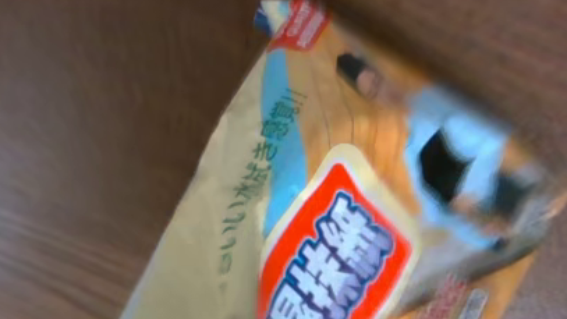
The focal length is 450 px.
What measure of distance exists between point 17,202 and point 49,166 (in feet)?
0.079

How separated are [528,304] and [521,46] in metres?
0.106

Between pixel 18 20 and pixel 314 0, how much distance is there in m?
0.123

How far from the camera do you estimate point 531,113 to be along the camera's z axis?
0.612 ft

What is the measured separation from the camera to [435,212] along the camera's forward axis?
0.171 metres

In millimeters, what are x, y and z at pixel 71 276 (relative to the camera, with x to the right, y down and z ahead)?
(-99, 55, 200)

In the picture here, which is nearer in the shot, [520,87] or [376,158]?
[376,158]

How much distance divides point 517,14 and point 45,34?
0.188m

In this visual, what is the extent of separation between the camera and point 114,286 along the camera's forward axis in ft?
0.657

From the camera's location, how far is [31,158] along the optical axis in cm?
19.1

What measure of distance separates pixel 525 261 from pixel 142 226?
161 mm

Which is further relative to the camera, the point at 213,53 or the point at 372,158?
the point at 213,53

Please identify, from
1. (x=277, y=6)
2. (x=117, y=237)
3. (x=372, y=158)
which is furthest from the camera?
(x=117, y=237)

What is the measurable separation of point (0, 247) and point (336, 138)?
16.6 centimetres

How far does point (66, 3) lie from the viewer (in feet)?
0.595

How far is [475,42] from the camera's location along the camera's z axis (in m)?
0.183

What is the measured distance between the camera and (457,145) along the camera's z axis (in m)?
0.169

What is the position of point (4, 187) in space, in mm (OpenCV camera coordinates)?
(-127, 13, 194)

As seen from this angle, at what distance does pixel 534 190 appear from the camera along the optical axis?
0.183 meters

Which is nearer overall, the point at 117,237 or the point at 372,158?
the point at 372,158

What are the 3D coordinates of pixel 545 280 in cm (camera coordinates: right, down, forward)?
(10.9, 5.1, 19.7)

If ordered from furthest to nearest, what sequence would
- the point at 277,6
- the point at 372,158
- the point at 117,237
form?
the point at 117,237, the point at 277,6, the point at 372,158

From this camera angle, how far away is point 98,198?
7.63 inches
